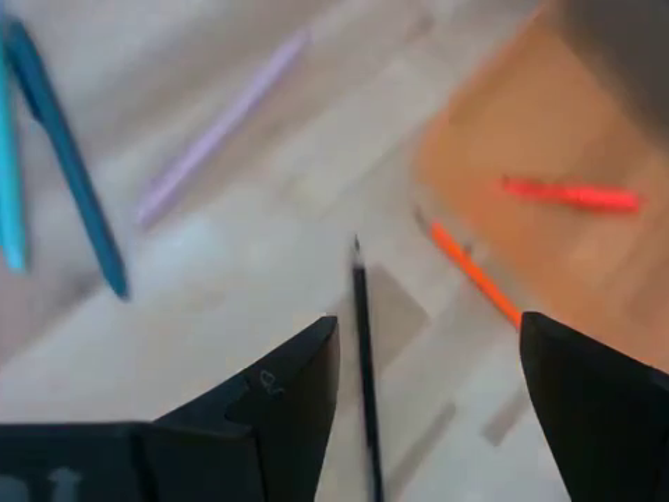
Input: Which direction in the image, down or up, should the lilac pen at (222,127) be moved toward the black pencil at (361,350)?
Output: down
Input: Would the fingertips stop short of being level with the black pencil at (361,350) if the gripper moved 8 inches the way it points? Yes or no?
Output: no
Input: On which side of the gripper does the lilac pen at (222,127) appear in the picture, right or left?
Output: left
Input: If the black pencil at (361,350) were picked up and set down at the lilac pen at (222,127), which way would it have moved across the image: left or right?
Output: left
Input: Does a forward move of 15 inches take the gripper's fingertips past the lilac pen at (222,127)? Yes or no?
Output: yes
